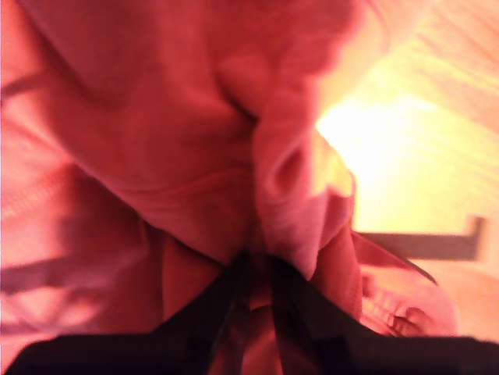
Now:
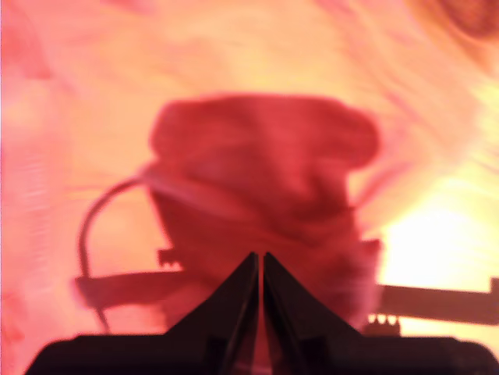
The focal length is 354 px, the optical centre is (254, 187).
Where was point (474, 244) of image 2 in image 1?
[433, 144]
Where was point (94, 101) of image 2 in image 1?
out of view
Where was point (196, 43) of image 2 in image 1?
out of view
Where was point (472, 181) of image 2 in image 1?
[448, 65]
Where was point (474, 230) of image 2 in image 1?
[437, 126]
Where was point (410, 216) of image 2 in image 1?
[367, 105]
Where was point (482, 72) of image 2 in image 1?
out of view
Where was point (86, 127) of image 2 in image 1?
out of view
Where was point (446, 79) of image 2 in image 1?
out of view
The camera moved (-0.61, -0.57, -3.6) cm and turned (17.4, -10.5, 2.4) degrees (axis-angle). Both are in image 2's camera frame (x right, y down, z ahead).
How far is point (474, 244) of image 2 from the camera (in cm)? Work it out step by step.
In image 1: (433, 144)
Lens distortion: small
Corrected for the turn = (433, 144) rotated by (-17.4, 10.5, -2.4) degrees = (526, 244)
Parallax in x = 526 - 474 = 52 px
Pixels from centre = 526 - 254 = 272 px
Depth = (focal length * move right - pixels from centre * move ahead) / parallax = (354 * (-0.61) - 272 * (-3.6)) / 52 = (-215.94 - (-979.2)) / 52 = 763.26 / 52 = 14.7 cm
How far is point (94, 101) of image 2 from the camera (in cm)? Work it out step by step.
In image 1: out of view, so can't triangulate
Depth by eye ≈ 18.7 cm
